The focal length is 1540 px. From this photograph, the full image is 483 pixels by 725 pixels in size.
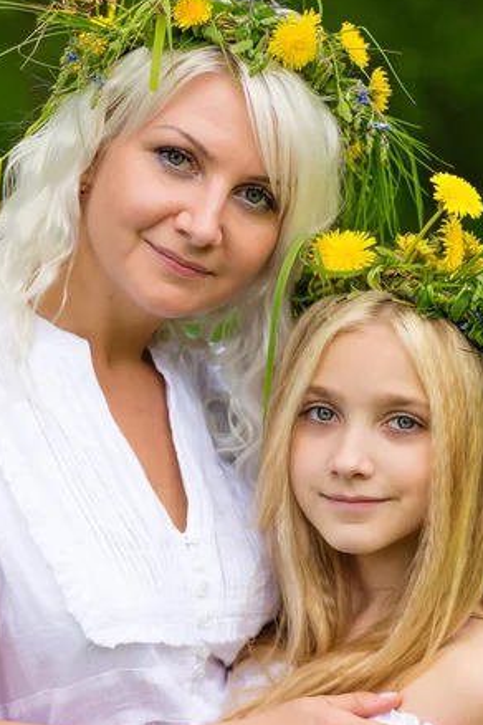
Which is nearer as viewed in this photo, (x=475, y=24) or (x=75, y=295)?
(x=75, y=295)

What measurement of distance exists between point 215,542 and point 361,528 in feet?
1.03

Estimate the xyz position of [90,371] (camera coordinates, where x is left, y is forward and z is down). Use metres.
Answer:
(0.30, 3.03, 0.02)

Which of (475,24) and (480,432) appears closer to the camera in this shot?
(480,432)

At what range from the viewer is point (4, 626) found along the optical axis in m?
2.77

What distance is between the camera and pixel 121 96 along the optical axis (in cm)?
301

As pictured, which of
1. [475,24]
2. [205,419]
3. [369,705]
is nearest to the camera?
[369,705]

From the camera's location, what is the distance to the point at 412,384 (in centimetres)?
283

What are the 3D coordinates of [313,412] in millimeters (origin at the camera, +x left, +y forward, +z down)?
(-139, 2968, 97)

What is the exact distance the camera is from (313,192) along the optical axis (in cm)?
306

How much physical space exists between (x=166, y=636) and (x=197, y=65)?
3.56 ft

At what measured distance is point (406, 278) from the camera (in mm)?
2960

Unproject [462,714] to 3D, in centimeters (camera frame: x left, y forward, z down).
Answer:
(-39, 271, 62)

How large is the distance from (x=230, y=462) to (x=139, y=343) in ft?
1.07

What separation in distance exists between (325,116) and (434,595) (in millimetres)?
969

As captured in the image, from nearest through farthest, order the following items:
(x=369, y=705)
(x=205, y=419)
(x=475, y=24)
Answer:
1. (x=369, y=705)
2. (x=205, y=419)
3. (x=475, y=24)

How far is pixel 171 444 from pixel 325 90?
0.79m

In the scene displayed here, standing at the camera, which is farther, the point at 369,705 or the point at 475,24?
the point at 475,24

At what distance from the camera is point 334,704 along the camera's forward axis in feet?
8.99

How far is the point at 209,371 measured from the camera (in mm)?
3505

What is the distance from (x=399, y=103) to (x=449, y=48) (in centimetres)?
76

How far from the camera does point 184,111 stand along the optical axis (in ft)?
9.68

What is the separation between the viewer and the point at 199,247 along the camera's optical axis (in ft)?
9.67
